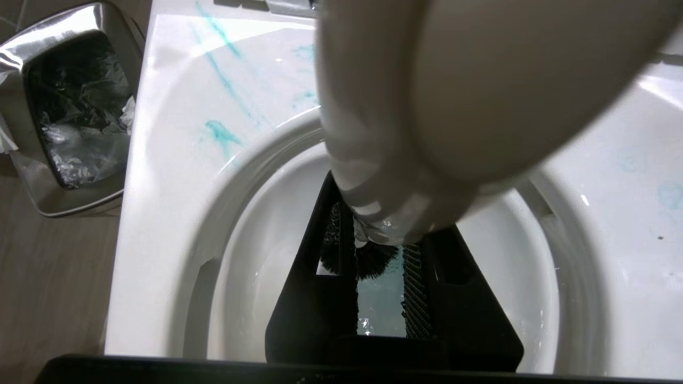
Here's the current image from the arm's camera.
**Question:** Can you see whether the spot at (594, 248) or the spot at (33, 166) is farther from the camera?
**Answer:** the spot at (33, 166)

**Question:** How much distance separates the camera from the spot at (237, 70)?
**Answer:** 22.7 cm

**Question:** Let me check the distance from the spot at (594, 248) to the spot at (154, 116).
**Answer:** 29.9 cm

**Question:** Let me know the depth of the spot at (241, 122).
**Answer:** 22.4 cm

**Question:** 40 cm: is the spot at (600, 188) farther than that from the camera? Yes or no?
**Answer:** no

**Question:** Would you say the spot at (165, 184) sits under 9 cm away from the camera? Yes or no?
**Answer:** no

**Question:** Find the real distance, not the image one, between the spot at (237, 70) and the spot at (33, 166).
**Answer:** 35.5 cm

